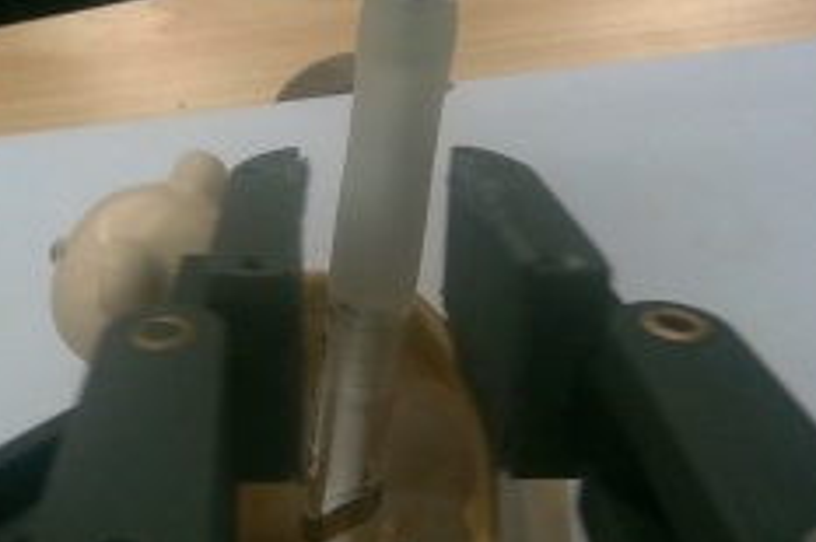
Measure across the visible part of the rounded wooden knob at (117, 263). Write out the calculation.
True size ≈ 3.0 cm
Edges: (58, 323), (219, 162)
Size in the image = √((219 - 58)² + (323 - 162)²) = 228 px
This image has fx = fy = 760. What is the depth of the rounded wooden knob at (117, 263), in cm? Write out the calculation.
Depth = focal length × true size / size in the image = 760 × 3.0 / 228 = 10.0 cm
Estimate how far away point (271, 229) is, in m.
0.084
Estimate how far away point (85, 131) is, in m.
0.291
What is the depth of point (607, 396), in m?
0.074
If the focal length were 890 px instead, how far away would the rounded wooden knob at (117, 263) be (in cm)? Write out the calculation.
Depth = focal length × true size / size in the image = 890 × 3.0 / 228 = 11.7 cm
